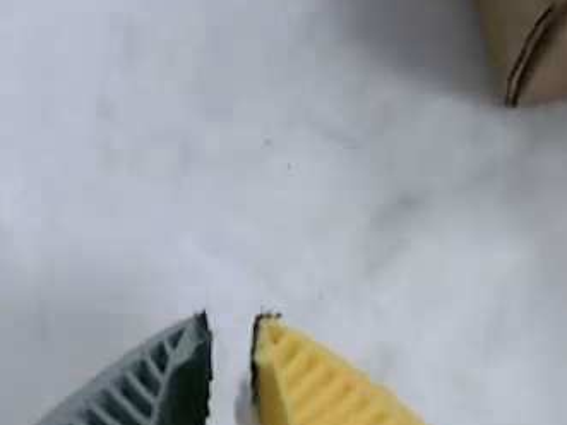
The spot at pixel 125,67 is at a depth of 18.8cm.
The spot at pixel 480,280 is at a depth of 16.9cm.
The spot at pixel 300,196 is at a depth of 17.7cm.
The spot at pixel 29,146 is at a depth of 18.6cm.
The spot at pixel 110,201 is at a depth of 18.1cm.
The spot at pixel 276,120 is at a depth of 18.1cm.
